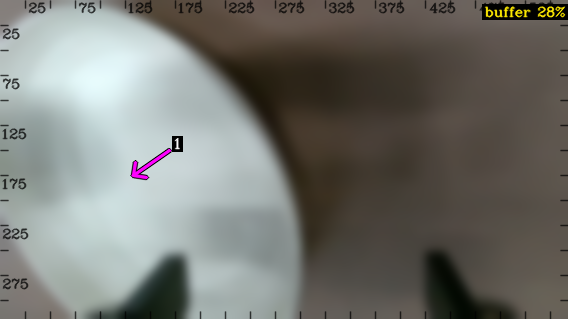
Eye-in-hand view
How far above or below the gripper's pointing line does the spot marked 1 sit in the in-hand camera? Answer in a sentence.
Looking through the wrist camera, the vertical separation between the gripper's forward line and the spot marked 1 is 0.8 inches up.
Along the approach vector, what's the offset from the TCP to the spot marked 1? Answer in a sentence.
In the gripper's forward direction, the gap from the tips to the spot marked 1 measures 2.2 inches.
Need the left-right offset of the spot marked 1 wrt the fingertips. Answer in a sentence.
The lateral shift required before the jaws line up with the spot marked 1 is 3.8 inches to the left.
